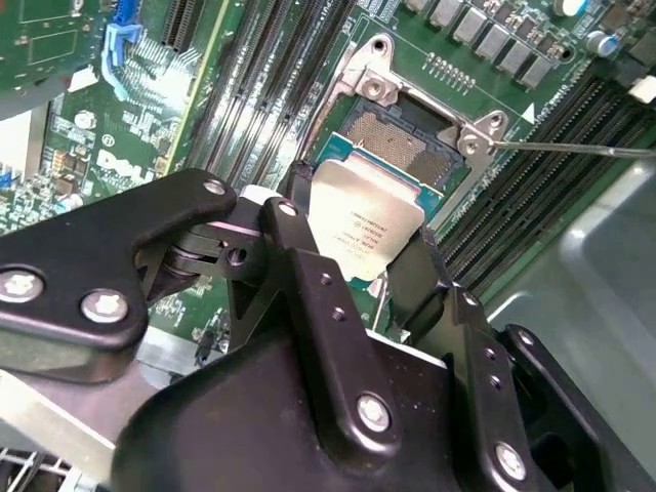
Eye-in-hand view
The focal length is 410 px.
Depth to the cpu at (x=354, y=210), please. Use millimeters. 147 millimeters.
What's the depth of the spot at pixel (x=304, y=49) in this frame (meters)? Roughly 0.15 meters from the viewpoint.
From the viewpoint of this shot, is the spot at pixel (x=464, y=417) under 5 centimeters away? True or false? False
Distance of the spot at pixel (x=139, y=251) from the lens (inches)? The depth is 3 inches.
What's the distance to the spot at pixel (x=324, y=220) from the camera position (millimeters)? About 149 millimeters from the camera.
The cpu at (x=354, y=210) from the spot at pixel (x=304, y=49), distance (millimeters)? I get 63 millimeters.
